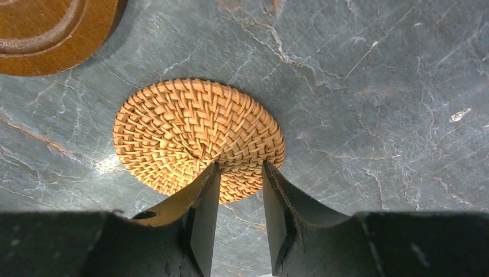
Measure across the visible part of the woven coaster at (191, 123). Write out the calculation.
Physical size ≈ 9.4 cm
Edge pixels: (114, 126), (284, 152)
Size in pixels = √((284 − 114)² + (152 − 126)²) = 172 px
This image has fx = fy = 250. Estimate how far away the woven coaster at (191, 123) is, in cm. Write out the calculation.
Distance = focal length × physical size / size in pixels = 250 × 9.4 / 172 = 13.7 cm
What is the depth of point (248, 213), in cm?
20.1
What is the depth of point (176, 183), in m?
0.164
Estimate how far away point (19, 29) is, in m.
0.096
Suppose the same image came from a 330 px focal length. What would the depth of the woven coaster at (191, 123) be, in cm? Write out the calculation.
Distance = focal length × physical size / size in pixels = 330 × 9.4 / 172 = 18.0 cm
